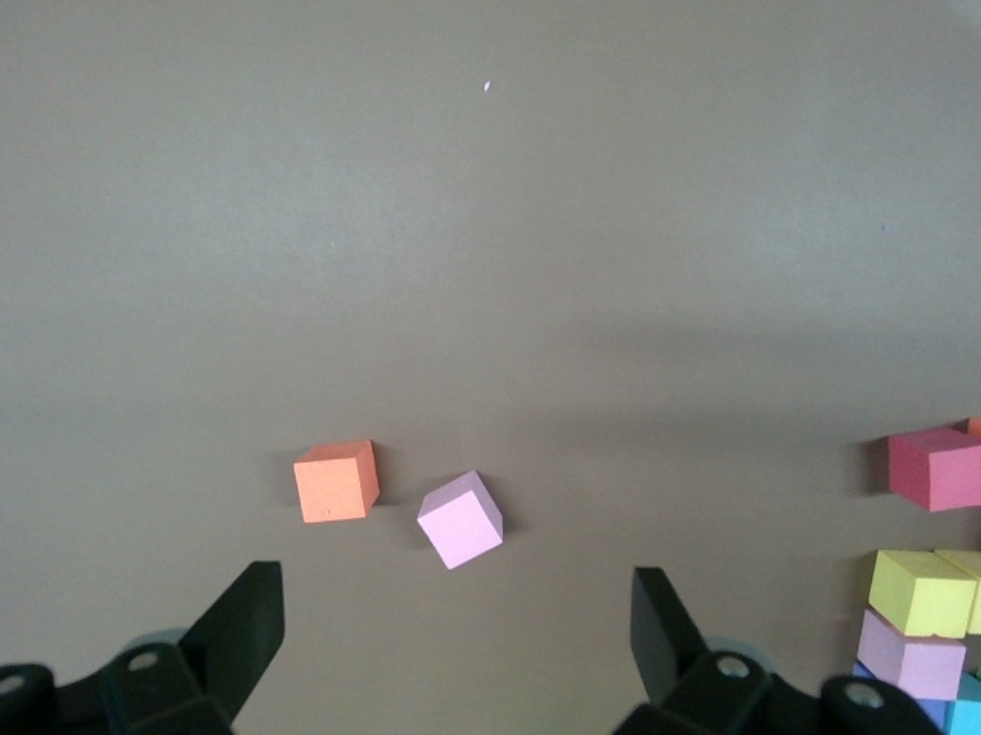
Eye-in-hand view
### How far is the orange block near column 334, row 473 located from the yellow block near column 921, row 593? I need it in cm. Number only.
58

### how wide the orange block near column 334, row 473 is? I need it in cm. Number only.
7

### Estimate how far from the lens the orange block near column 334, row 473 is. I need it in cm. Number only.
55

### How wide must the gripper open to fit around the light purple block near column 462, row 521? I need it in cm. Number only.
7

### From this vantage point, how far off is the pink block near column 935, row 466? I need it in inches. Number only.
21

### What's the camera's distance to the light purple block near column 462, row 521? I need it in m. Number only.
0.56

